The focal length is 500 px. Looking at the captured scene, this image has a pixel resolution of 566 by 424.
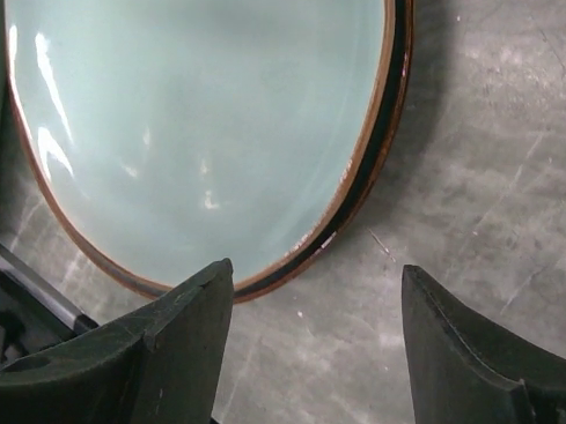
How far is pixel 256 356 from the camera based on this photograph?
0.237m

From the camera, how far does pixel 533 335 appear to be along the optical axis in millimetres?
165

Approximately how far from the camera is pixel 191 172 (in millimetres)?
217

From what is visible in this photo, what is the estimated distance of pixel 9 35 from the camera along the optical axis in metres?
0.250

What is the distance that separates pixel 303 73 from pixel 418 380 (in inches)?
4.35

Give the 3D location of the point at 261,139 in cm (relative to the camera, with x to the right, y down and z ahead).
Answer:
(-0.8, -2.8, 19.4)

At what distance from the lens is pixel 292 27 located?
177 millimetres

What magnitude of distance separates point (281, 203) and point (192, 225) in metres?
0.048

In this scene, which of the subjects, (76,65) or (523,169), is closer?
(523,169)

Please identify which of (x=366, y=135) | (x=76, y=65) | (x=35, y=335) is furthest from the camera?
(x=35, y=335)

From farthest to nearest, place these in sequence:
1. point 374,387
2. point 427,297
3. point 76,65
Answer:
point 76,65, point 374,387, point 427,297

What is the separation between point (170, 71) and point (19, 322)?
205 millimetres

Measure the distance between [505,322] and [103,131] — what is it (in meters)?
0.191

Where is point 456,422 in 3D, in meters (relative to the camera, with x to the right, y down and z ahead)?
(0.027, 0.033, 0.075)

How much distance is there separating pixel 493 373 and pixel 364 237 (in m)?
0.130

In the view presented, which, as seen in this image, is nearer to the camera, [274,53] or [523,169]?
[523,169]

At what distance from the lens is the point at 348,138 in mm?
155

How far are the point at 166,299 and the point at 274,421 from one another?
0.148 m

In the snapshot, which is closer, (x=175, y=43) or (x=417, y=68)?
(x=417, y=68)

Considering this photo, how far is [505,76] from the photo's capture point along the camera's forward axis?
0.519 ft

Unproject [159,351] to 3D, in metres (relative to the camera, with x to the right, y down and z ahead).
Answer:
(-0.021, 0.024, 0.088)

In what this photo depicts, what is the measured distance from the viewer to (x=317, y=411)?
0.728 feet

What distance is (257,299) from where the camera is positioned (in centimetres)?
23.2
